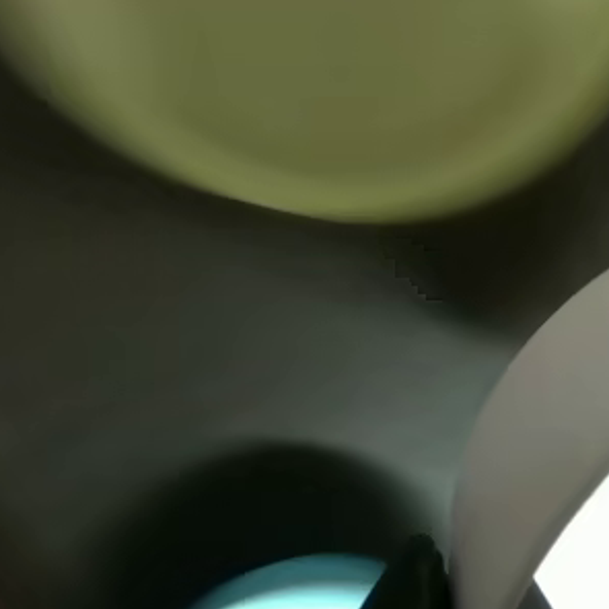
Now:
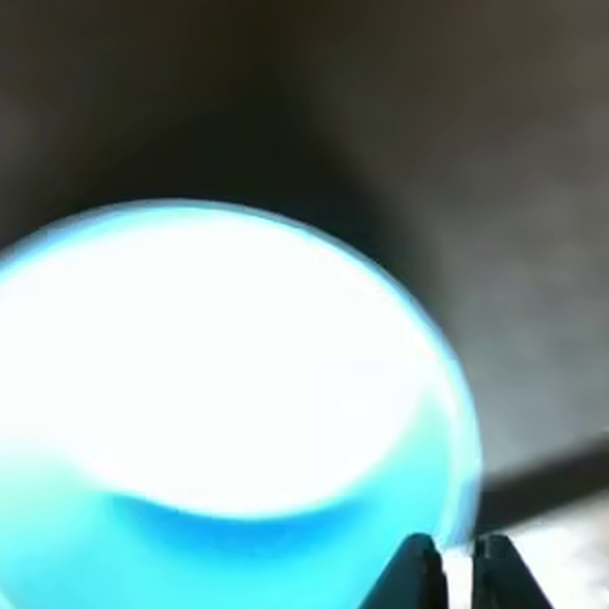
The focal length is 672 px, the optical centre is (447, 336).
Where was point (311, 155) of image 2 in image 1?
[335, 458]
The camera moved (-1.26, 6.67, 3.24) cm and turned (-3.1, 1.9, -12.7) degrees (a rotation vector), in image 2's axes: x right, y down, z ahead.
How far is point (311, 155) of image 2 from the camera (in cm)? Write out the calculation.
In image 1: (335, 458)
Lens distortion: small
Without the rotation = (335, 458) rotated by (3.1, -1.9, 12.7) degrees = (293, 392)
Disparity in y = 392 - 155 = 237 px
Pixels from centre = 392 - 336 = 56 px
Depth = (focal length * move down - pixels from centre * move ahead) / disparity = (672 * 6.67 - 56 * 3.24) / 237 = (4482.24 - 181.44) / 237 = 4300.8 / 237 = 18.1 cm
